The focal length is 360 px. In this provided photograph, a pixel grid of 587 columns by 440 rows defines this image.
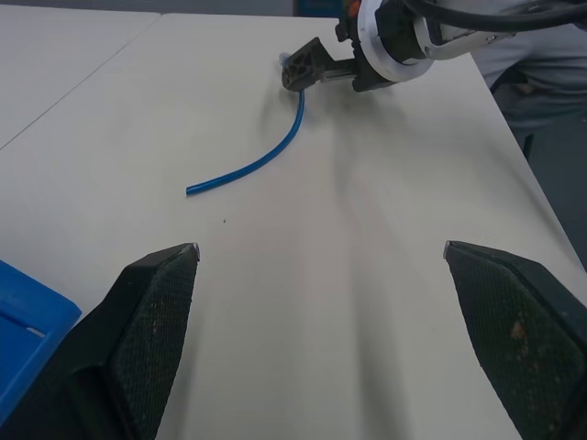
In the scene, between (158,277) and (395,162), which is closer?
(158,277)

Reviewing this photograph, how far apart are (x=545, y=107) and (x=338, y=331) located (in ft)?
3.498

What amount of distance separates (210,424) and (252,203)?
0.128 m

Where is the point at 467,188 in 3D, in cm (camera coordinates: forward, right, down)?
(24.0, 11.6, -2.2)

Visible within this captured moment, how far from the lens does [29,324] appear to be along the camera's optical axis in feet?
0.449

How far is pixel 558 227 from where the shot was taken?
222 millimetres

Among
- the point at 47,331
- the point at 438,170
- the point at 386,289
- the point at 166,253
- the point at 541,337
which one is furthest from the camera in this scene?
the point at 438,170

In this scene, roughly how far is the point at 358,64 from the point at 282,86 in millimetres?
87

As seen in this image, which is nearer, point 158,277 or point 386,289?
point 158,277

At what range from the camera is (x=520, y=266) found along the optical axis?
0.244 feet

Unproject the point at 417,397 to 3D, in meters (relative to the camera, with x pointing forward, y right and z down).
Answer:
(0.145, 0.051, 0.071)

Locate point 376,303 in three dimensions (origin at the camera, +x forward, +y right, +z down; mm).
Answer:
(177, 41, 40)

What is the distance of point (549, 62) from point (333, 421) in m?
1.063

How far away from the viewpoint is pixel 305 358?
0.158m

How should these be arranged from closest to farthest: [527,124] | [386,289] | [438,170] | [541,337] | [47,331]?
[541,337] < [47,331] < [386,289] < [438,170] < [527,124]

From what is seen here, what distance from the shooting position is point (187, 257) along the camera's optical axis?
0.307 ft

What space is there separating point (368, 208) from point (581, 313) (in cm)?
16.5

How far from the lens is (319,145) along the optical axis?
27.4 cm

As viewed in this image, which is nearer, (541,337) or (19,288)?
(541,337)

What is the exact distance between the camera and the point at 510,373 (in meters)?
0.073

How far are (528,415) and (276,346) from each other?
109 millimetres

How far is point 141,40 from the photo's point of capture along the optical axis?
44.1cm

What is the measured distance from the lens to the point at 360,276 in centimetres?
18.8
